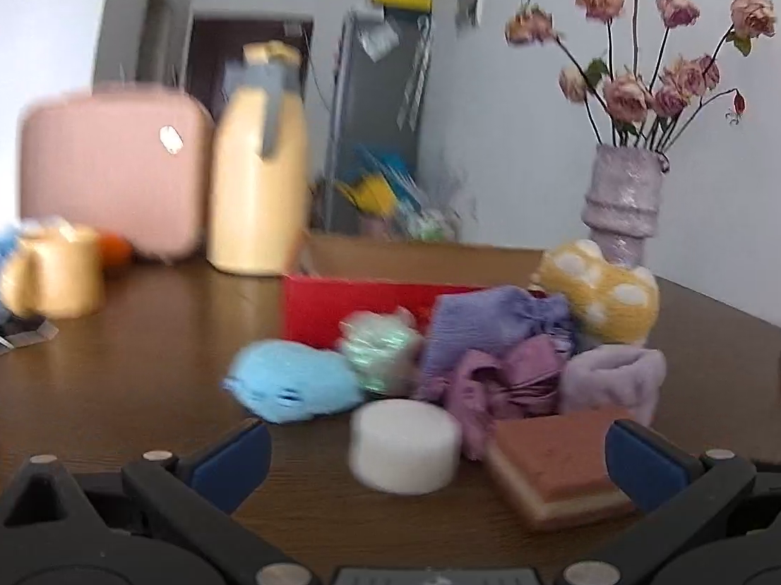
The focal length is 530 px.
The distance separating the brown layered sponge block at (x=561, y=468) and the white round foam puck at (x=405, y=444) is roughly 83 millimetres.
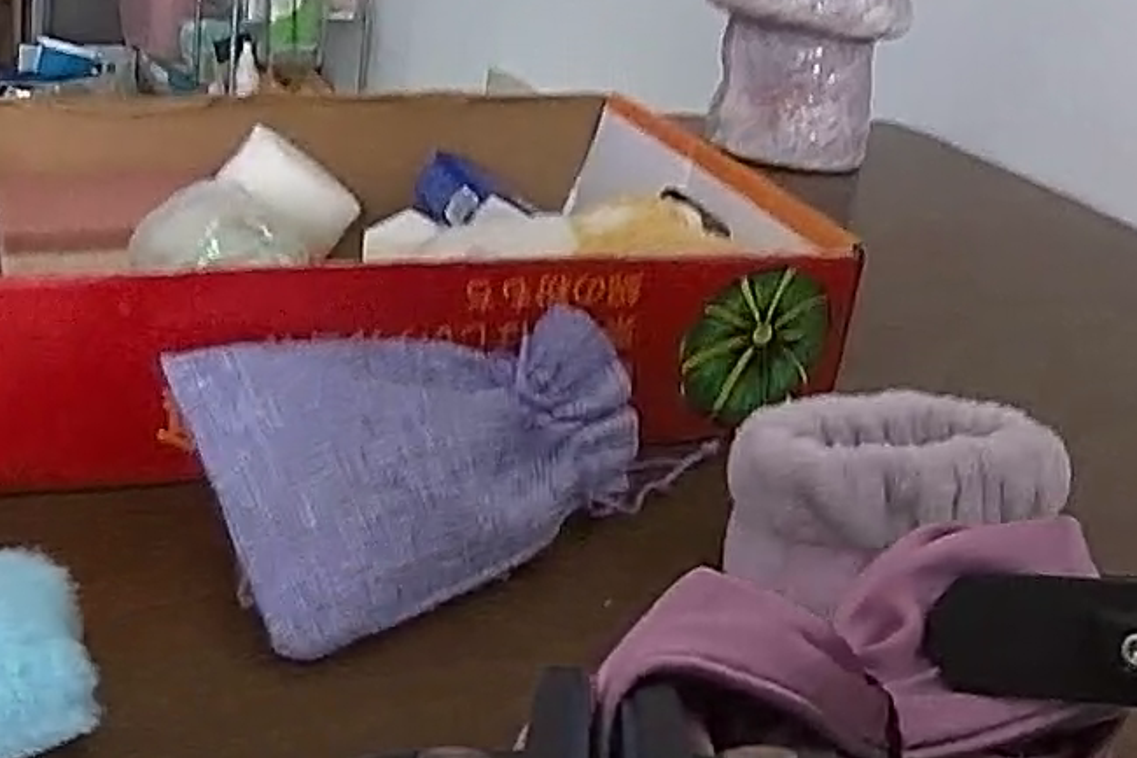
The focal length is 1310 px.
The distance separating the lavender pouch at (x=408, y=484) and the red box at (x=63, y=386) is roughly 111 millimetres.
